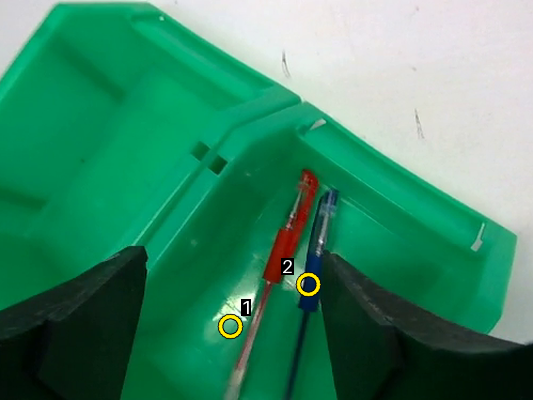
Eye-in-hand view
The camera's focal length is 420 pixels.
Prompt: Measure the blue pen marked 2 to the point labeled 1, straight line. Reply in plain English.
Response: Going straight from the blue pen marked 2 to the point labeled 1 covers 52 mm.

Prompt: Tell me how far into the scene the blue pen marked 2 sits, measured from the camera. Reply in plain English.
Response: Measured from the camera, the blue pen marked 2 is 224 mm away.

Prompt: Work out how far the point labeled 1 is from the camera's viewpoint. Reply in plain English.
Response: The depth of the point labeled 1 is 234 mm.

